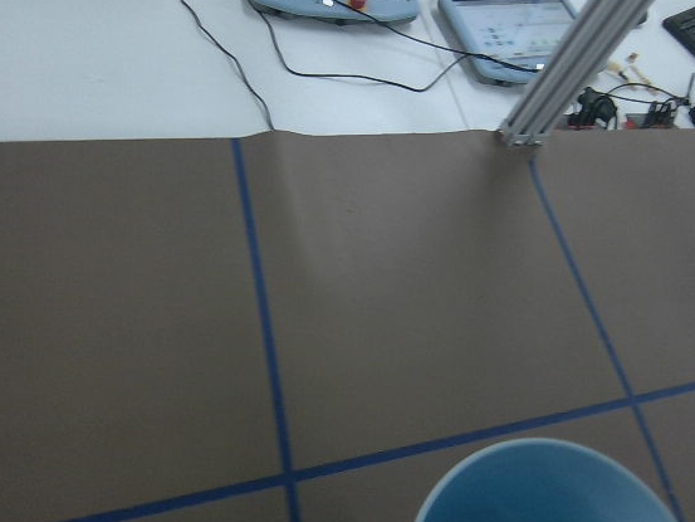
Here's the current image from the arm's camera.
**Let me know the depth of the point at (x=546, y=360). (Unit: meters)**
0.653 meters.

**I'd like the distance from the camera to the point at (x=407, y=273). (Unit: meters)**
0.664 meters.

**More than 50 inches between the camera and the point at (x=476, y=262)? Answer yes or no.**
No.

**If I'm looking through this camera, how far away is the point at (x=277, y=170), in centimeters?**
69.1 centimeters.

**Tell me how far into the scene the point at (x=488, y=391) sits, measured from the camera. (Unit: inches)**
24.2 inches.

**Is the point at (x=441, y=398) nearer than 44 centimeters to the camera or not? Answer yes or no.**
No.

